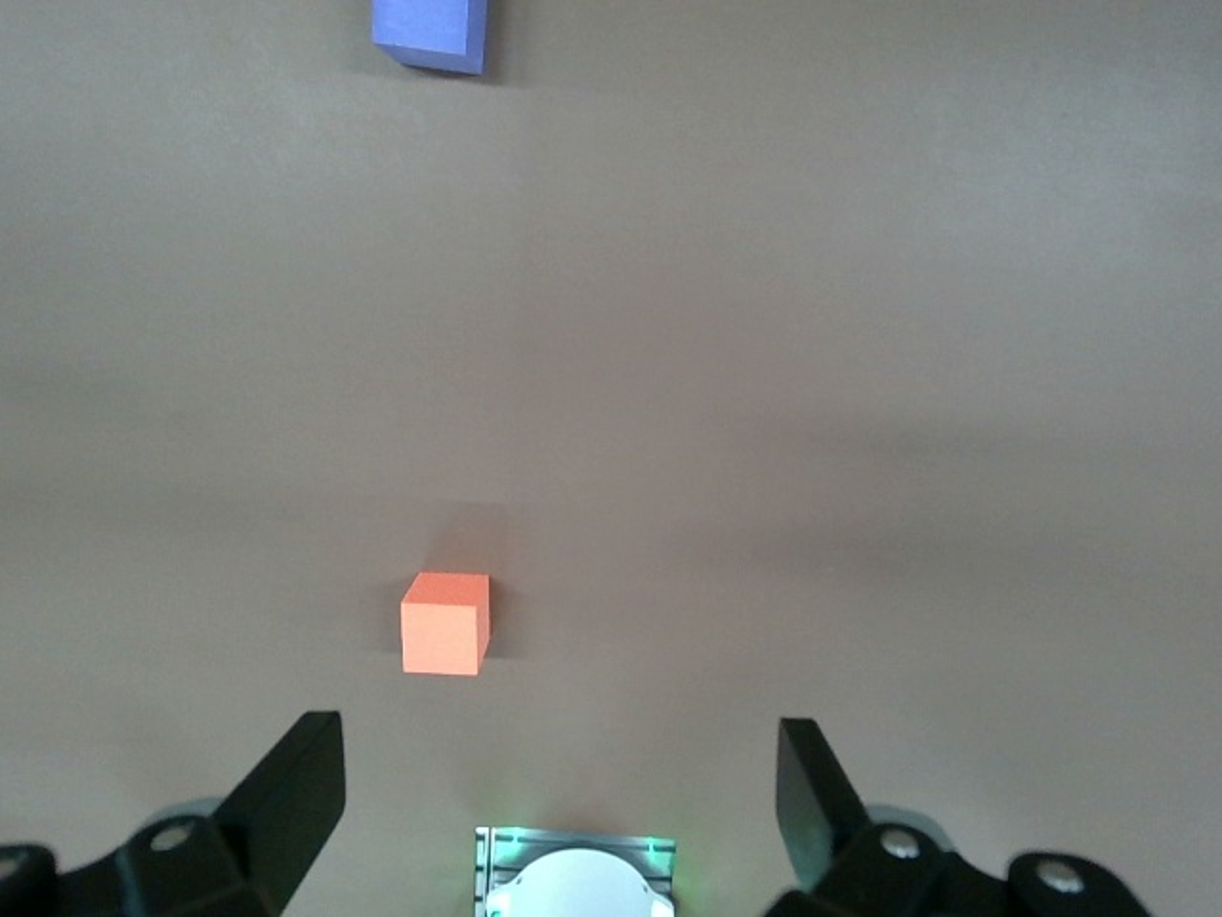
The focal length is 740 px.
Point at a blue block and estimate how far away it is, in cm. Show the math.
Position in the image: (422, 33)
Edges: (373, 37), (484, 37)
Size in the image = 484 - 373 = 111 px
Physical size ≈ 7.1 cm
Distance from the camera = focal length * physical size / size in the image = 740 * 7.1 / 111 = 47.3 cm
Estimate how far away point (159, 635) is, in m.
0.654
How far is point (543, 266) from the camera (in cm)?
56.1
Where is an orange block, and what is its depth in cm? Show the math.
Position in the image: (443, 610)
Edges: (445, 574), (445, 673)
Size in the image = 673 - 574 = 99 px
Physical size ≈ 8.1 cm
Distance from the camera = focal length * physical size / size in the image = 740 * 8.1 / 99 = 60.5 cm
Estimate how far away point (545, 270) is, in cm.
56.2
